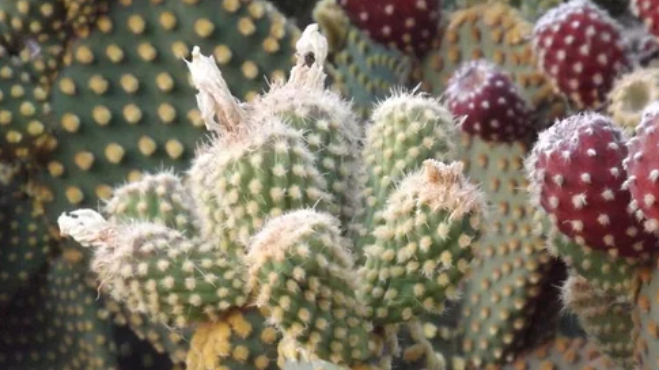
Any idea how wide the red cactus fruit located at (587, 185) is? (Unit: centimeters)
2.2 cm
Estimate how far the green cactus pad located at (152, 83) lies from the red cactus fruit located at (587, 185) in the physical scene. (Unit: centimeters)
15.7 cm
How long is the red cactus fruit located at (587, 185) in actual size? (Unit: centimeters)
3.3 cm
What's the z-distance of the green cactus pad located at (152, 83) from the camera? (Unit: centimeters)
49.3 cm
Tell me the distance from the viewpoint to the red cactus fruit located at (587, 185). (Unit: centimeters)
38.2 cm
